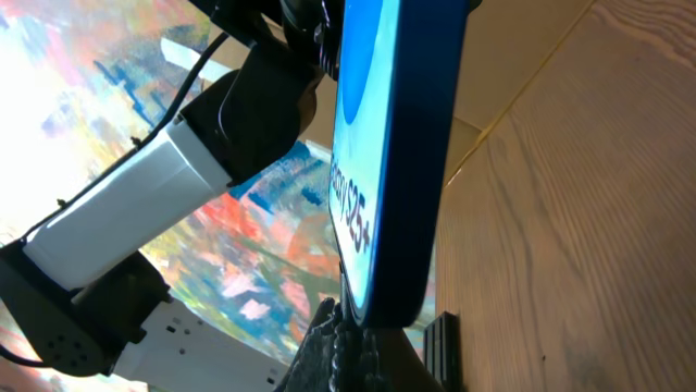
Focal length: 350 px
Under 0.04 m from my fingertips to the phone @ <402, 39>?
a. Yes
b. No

b

